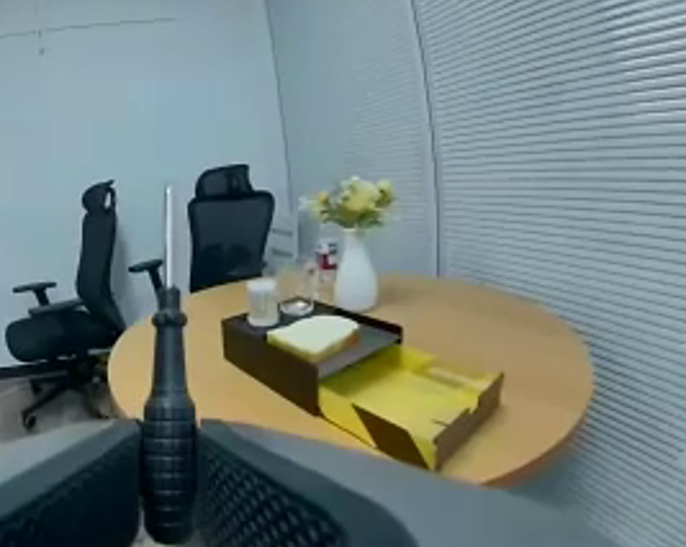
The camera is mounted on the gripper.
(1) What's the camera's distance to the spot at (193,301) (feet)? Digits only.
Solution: 3.4
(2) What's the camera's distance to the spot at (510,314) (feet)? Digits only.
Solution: 3.1
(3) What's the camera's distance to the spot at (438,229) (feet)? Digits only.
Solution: 4.5
